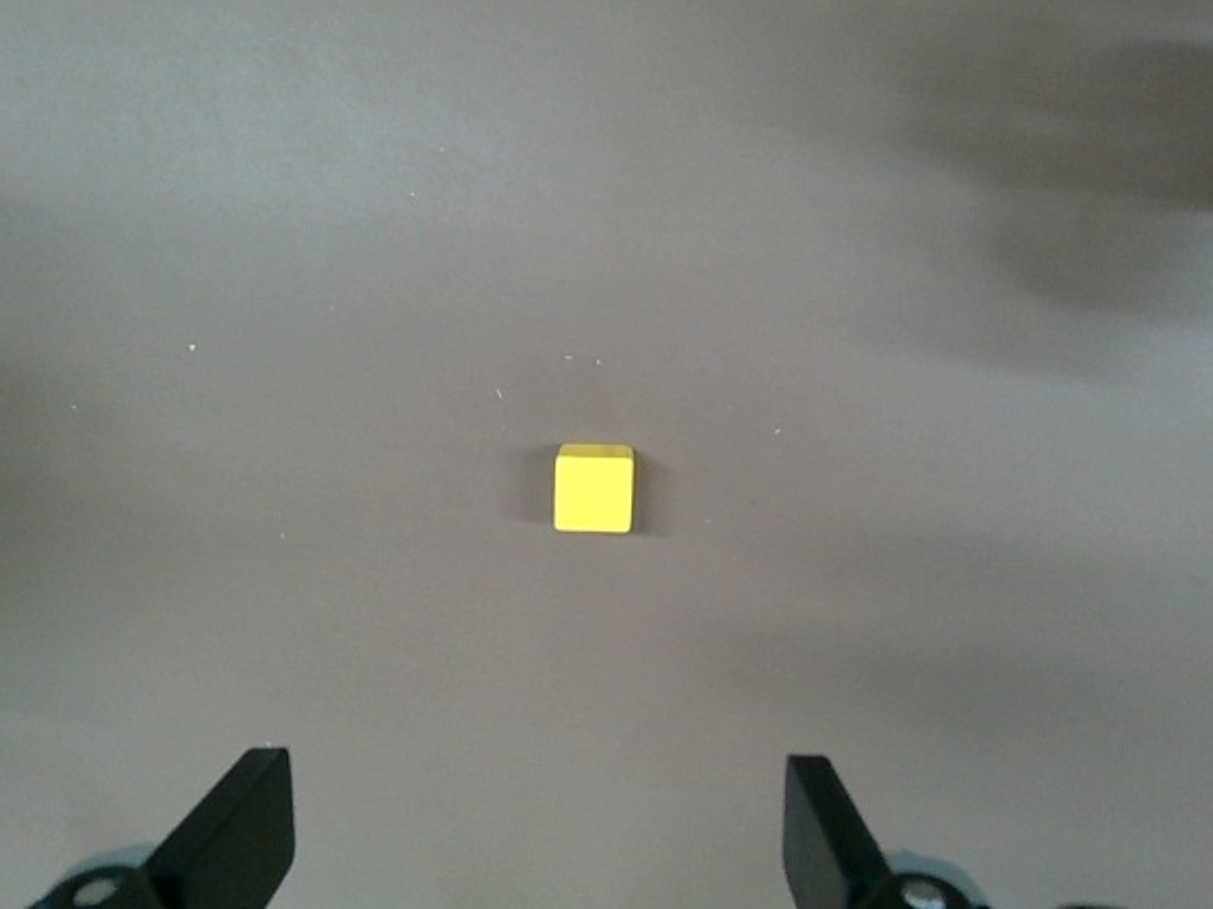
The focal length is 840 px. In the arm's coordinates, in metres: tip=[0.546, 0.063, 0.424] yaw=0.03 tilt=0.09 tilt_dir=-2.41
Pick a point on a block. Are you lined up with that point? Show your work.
Block: at (593, 491)
Going straight down, the gripper lands at: (621, 458)
Error right in the image ≈ -0.018 m
Error up in the image ≈ -0.020 m
Image right, in the arm's axes = (cos(yaw), sin(yaw)) = (cos(0.03), sin(0.03)) = (1.000, 0.030)
Image up, in the arm's axes = (-sin(yaw), cos(yaw)) = (-0.030, 1.000)
Move = error right × image right + error up × image up = -0.018 × (1.000, 0.030) + (-0.020) × (-0.030, 1.000) = (-0.017, -0.021) m
Goal = tip + move = (0.546, 0.063) + (-0.017, -0.021) = (0.529, 0.042) m
Distance to move = √((-0.017)² + (-0.021)²) = 0.027 m
Lined up (within 0.02 m)? 0.027 ≥ 0.02, so no
